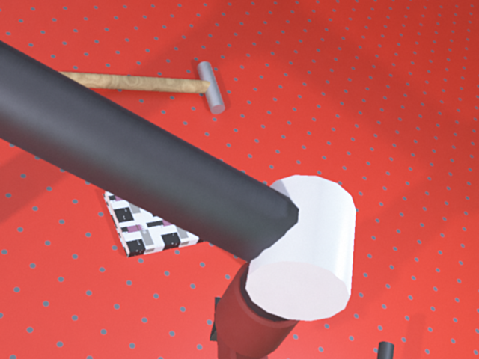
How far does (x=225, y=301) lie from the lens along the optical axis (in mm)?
628

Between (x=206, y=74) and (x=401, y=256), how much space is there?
49.0 centimetres

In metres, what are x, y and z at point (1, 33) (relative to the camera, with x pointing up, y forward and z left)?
(0.257, 1.224, 0.418)

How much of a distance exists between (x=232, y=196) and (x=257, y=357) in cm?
20.3

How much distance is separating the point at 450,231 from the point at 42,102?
40.07 inches

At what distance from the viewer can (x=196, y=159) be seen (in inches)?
20.19

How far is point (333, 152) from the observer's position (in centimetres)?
134.1

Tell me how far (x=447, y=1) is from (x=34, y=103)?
1.62 m

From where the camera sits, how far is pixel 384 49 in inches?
63.82

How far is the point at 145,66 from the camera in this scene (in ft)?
4.27

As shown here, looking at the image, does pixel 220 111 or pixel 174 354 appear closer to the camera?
pixel 174 354

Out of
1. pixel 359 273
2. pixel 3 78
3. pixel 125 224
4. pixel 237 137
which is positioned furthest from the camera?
pixel 237 137

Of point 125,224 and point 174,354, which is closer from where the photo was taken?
point 174,354

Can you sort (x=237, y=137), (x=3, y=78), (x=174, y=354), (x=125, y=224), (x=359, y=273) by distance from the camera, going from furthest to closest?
(x=237, y=137) → (x=359, y=273) → (x=125, y=224) → (x=174, y=354) → (x=3, y=78)

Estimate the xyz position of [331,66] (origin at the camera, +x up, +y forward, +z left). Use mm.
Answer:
(244, 1508, -200)

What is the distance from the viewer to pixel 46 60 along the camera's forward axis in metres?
1.22

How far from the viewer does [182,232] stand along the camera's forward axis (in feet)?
3.55

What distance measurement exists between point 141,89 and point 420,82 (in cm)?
68.7

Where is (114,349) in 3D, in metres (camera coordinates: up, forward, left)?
(-0.230, 0.943, 0.169)

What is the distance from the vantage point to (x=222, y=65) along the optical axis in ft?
4.54

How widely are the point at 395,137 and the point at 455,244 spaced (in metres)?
0.26

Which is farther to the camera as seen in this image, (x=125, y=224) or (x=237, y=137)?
(x=237, y=137)

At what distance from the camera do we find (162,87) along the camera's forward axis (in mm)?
1258
